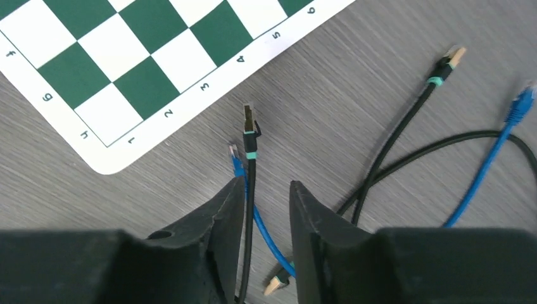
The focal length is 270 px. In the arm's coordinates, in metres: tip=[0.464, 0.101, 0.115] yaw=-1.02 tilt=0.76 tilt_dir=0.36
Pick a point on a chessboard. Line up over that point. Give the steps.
Chessboard: pixel (120, 66)
Going straight down, the gripper lands at: (247, 156)
Gap right in the picture ≈ -0.100 m
Gap up in the picture ≈ 0.074 m
Picture right, in the arm's axes = (cos(yaw), sin(yaw)) = (cos(-1.02), sin(-1.02)) = (0.523, -0.852)
Picture up, in the arm's axes = (-sin(yaw), cos(yaw)) = (0.852, 0.523)
Move = gap right × picture right + gap up × picture up = -0.100 × (0.523, -0.852) + 0.074 × (0.852, 0.523) = (0.011, 0.124) m
Target = tip + move = (0.464, 0.101) + (0.011, 0.124) = (0.475, 0.225) m
Length of the move = √(0.011² + 0.124²) = 0.124 m
Already lined up (within 0.02 m)? 0.124 ≥ 0.02, so no
